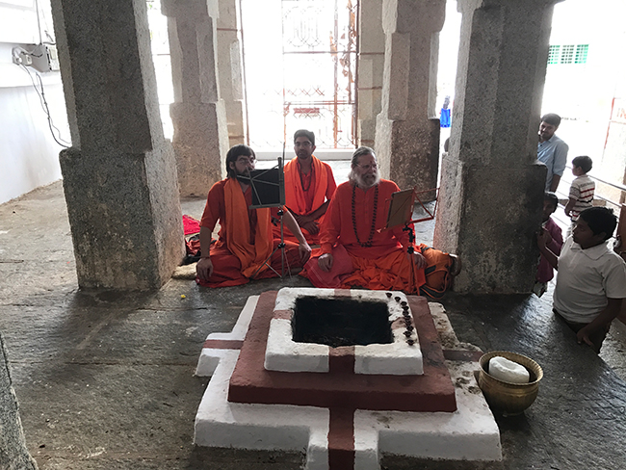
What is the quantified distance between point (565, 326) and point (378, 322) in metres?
1.36

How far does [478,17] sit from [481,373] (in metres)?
2.39

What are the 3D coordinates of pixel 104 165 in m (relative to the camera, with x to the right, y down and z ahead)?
(-1.58, -0.53, 3.51)

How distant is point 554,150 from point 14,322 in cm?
503

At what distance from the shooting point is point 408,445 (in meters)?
2.10

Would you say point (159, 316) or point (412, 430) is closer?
point (412, 430)

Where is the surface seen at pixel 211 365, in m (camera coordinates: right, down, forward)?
(-0.58, 0.75, 2.64)

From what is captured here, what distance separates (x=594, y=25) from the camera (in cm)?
1080

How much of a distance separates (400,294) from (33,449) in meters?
2.08

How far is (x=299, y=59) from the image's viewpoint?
9805mm

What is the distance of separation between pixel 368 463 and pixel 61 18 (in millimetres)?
3413

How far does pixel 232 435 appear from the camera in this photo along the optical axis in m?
2.14

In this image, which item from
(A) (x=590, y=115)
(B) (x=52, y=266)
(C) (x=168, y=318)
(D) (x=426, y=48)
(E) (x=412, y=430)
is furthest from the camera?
(A) (x=590, y=115)

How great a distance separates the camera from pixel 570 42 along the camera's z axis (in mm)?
13500

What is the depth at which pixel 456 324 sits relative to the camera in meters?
3.23

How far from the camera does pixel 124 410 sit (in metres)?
2.41

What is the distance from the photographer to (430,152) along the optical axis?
21.4 feet

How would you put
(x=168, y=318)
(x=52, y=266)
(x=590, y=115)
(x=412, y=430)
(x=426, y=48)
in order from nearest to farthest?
(x=412, y=430) → (x=168, y=318) → (x=52, y=266) → (x=426, y=48) → (x=590, y=115)

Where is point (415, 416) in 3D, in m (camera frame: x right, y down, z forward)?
(0.48, 0.84, 2.15)

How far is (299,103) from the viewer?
997cm

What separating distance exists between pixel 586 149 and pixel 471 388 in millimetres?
9977
